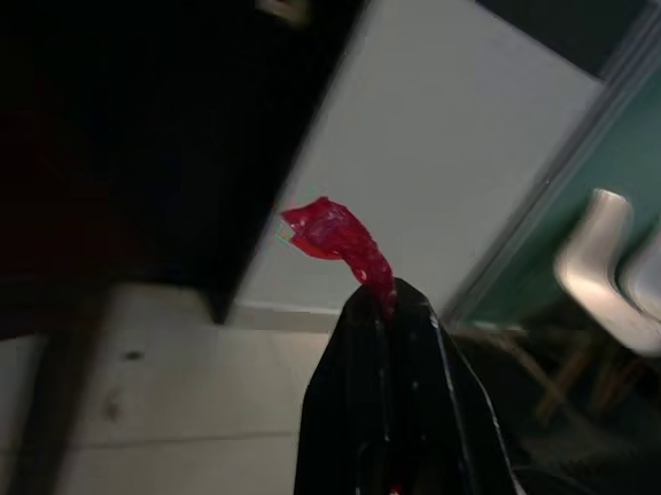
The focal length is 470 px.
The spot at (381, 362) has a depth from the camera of 3 inches.
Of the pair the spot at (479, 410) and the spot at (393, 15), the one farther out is the spot at (393, 15).
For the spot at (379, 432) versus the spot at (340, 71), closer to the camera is the spot at (379, 432).
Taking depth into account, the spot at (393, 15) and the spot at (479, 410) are 38 inches apart.
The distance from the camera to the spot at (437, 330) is 3 inches.
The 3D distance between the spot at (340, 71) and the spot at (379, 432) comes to 37 inches.
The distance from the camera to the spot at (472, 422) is 3 inches.
